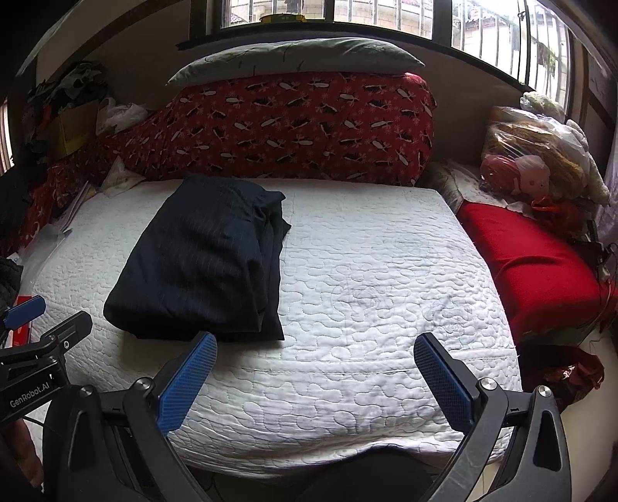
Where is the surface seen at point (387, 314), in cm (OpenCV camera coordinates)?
(9.3, 6.6, 27.1)

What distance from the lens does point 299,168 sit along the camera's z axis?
23.31 inches

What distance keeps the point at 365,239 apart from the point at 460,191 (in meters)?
0.416

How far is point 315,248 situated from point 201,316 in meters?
0.201

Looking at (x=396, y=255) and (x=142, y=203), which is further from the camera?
(x=142, y=203)

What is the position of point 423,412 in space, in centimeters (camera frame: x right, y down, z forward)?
(11.9, 15.9, 19.0)

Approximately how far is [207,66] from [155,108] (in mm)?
355

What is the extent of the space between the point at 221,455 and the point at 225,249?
0.742 ft

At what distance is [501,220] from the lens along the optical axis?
1.529 ft

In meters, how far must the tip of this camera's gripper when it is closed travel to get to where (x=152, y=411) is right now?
0.093

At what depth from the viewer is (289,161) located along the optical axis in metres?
0.581

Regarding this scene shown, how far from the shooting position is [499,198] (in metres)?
0.523

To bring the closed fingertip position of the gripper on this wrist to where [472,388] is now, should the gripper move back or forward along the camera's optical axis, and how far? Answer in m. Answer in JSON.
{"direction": "back", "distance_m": 0.068}

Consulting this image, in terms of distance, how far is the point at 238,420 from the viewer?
18.9 centimetres

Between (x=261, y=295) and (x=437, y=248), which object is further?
(x=437, y=248)

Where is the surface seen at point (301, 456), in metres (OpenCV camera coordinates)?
(-0.009, 0.207, 0.189)

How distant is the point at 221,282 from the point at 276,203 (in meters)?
0.153

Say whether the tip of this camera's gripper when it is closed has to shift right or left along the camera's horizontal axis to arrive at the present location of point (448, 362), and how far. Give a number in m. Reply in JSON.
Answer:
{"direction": "right", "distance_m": 0.056}

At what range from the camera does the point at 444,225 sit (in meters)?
0.415

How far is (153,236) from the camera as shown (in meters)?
0.266

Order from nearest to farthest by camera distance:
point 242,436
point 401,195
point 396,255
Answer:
point 242,436 → point 396,255 → point 401,195

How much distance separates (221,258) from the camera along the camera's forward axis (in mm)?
234

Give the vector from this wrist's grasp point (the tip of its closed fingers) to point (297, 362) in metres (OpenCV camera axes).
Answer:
(-0.014, 0.070, 0.102)

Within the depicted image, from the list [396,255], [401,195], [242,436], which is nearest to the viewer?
[242,436]

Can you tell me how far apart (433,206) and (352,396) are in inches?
16.91

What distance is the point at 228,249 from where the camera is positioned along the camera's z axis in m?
0.238
